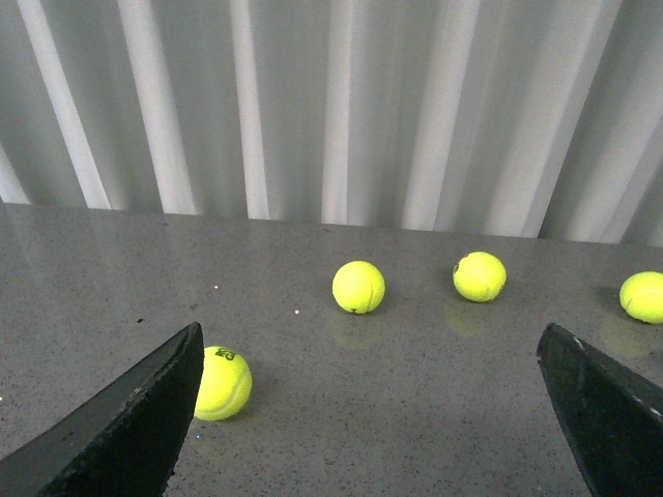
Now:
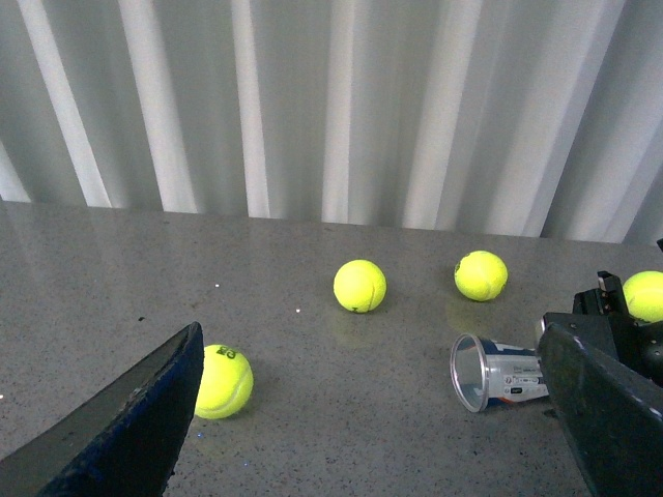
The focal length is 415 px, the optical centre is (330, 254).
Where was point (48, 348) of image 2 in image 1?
[47, 350]
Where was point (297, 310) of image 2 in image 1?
[296, 311]
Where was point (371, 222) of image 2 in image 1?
[370, 223]
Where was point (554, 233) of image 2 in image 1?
[553, 234]
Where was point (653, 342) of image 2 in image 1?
moved
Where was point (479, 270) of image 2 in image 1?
[478, 271]
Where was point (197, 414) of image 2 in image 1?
[196, 415]
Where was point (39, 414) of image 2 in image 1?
[38, 416]
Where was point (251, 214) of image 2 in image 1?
[250, 216]
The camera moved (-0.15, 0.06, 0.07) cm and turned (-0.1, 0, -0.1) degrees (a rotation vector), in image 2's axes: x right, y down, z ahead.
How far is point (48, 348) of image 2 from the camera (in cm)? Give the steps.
In image 1: (47, 350)
Lens distortion: small
With the camera's turn undone = (47, 350) rotated by (0.1, 0, 0.1) degrees = (47, 349)
Shift in x = 47 - 48 = -1 px, too small to triangulate
Depth ~ 45.6 cm
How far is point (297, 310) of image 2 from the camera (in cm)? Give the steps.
In image 1: (296, 311)
Lens distortion: small
With the camera's turn undone = (296, 311) rotated by (0.1, 0, 0.1) degrees = (296, 310)
Shift in x = 296 - 297 = -1 px, too small to triangulate
Depth ~ 53.5 cm
